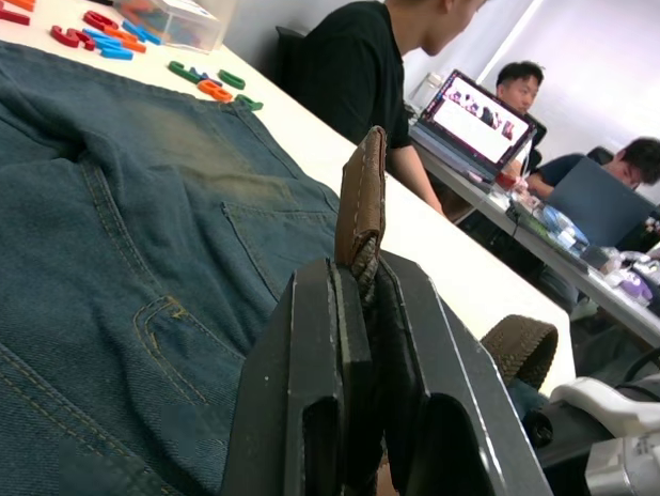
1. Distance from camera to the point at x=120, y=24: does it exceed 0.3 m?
yes
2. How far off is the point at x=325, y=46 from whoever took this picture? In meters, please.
0.838 m
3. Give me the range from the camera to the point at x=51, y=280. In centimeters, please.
20.4 cm
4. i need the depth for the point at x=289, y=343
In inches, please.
2.5 in
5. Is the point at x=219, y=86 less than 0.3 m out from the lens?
no
